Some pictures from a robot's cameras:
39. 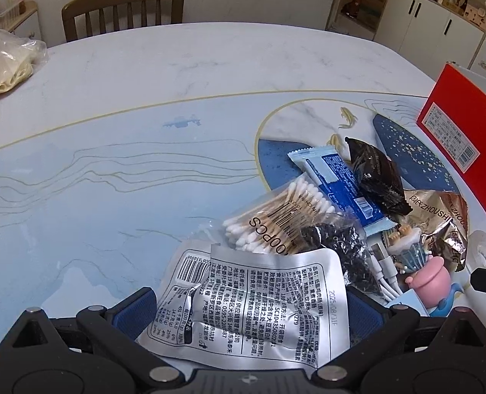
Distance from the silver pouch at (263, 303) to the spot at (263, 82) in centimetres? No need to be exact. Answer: 29 centimeters
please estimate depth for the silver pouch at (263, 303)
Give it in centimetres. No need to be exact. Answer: 13 centimeters
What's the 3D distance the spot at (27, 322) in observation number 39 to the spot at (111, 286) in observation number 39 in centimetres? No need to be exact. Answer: 9 centimeters
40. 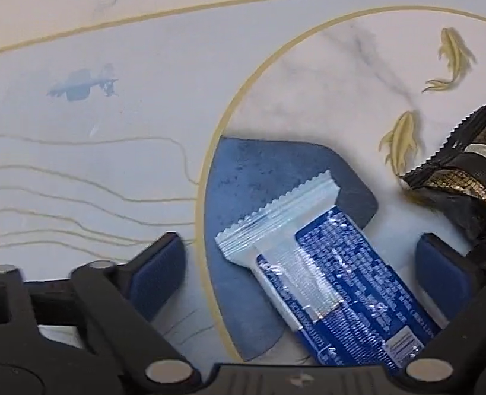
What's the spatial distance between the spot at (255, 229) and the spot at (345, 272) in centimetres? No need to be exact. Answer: 4 centimeters
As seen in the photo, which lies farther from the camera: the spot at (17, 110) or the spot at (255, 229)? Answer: the spot at (17, 110)
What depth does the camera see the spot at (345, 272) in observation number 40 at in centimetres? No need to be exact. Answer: 14 centimeters
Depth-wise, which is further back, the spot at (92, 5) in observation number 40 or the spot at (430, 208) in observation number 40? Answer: the spot at (92, 5) in observation number 40
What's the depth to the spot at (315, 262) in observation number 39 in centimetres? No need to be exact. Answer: 15 centimeters
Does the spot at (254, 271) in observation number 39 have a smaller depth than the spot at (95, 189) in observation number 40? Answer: yes
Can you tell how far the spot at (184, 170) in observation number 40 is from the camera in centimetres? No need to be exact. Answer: 17 centimeters
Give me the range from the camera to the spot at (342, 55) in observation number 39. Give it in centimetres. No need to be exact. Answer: 47 centimeters
